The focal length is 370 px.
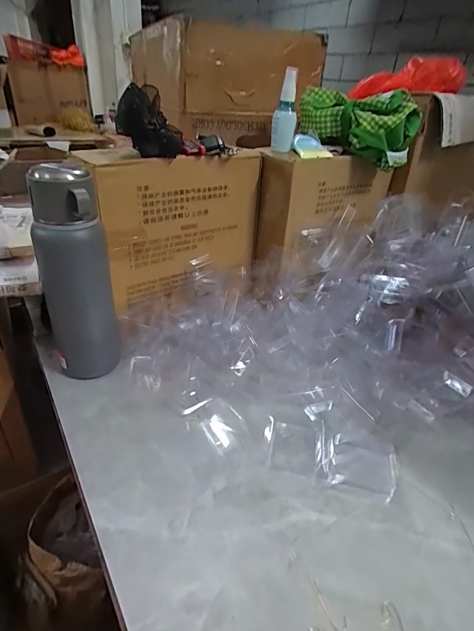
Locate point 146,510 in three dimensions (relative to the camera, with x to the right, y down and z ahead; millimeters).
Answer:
(-92, 198, 375)

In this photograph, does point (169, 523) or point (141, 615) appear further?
point (169, 523)

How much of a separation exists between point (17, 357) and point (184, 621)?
100.9cm

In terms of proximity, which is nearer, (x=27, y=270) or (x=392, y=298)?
(x=27, y=270)

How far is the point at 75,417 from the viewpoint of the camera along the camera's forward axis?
0.477 metres

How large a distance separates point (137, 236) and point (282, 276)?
0.246 meters

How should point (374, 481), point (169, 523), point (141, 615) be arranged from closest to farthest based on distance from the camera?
point (141, 615) < point (169, 523) < point (374, 481)

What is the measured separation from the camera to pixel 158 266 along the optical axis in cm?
60.4

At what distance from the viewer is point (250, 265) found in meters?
0.690

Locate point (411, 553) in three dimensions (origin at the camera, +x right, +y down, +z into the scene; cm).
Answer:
(16.4, 22.5, 34.8)

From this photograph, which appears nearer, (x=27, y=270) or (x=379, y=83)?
(x=27, y=270)

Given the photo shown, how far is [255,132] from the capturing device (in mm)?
831

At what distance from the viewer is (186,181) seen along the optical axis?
22.20 inches

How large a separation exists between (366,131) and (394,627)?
65.6 cm

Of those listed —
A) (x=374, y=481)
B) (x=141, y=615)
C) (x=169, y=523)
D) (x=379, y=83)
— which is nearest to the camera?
(x=141, y=615)

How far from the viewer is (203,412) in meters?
0.490

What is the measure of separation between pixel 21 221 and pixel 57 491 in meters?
0.505

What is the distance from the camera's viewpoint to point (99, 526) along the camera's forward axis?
35.1 cm

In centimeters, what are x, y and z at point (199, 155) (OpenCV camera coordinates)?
(-5.7, -24.0, 55.3)

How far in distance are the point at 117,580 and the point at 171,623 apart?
0.059 meters

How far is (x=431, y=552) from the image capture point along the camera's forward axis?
1.149 ft

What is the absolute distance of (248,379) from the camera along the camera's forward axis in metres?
0.536

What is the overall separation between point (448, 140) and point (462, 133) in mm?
41
